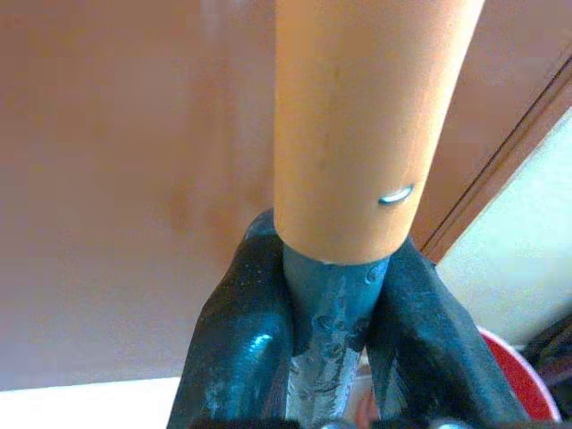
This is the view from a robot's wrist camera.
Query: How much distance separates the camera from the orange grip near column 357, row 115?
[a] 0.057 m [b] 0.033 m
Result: a
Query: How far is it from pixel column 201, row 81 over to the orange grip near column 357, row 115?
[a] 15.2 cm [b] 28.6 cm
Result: b
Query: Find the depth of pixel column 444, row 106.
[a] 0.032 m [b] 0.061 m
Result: b
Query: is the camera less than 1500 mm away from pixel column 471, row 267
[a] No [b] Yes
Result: b
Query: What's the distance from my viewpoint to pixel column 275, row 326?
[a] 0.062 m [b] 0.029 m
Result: a
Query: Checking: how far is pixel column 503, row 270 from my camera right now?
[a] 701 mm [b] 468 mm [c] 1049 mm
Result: a
